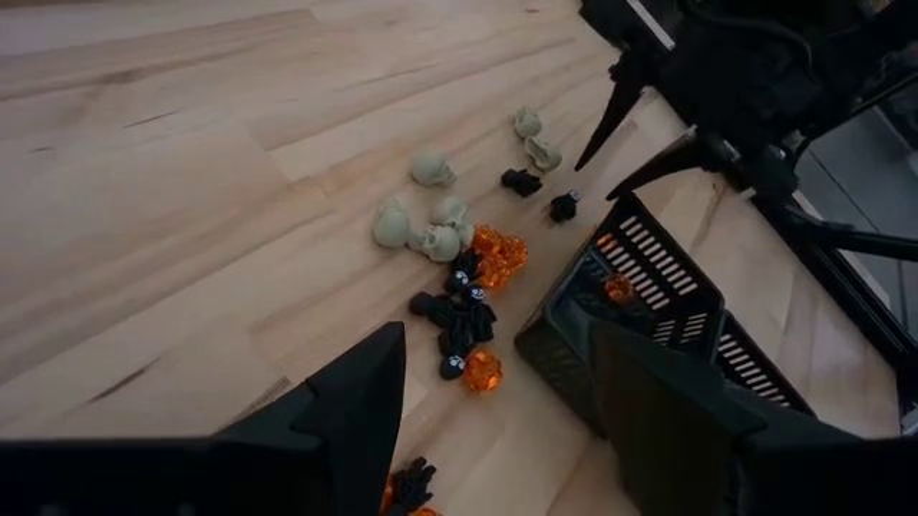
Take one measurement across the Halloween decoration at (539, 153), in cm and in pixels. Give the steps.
Real size ≈ 3.4 cm
Endpoints: (524, 144), (558, 165)
Size in the image = √((558 − 524)² + (165 − 144)²) = 40 px
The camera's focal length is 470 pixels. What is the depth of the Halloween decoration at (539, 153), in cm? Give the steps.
Distance from the camera = focal length × real size / size in the image = 470 × 3.4 / 40 = 40.0 cm
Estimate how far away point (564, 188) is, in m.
0.400
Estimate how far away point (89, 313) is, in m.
0.188
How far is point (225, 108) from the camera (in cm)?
26.3
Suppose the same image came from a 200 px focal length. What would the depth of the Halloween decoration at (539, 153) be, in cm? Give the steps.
Distance from the camera = focal length × real size / size in the image = 200 × 3.4 / 40 = 17.0 cm
